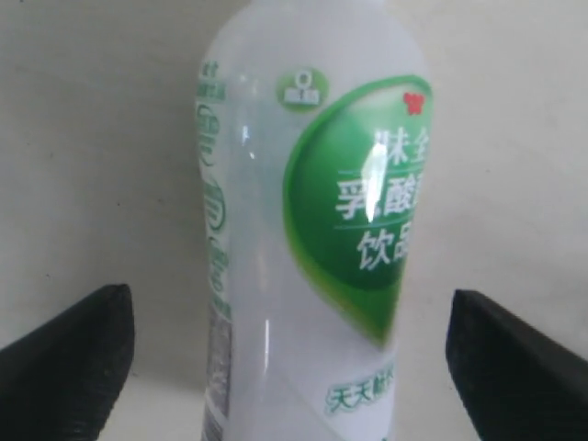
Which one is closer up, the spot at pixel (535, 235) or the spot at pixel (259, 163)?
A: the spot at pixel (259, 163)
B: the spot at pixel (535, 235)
A: the spot at pixel (259, 163)
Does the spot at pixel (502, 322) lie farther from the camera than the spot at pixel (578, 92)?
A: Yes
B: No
B: No
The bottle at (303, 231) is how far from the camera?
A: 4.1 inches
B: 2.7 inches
A: 4.1 inches
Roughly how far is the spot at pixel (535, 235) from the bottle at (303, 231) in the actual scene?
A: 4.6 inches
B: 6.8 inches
A: 4.6 inches
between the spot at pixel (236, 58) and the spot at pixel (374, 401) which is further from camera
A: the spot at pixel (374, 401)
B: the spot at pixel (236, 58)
A: the spot at pixel (374, 401)
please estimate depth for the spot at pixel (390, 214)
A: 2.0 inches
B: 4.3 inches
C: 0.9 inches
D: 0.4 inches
B: 4.3 inches
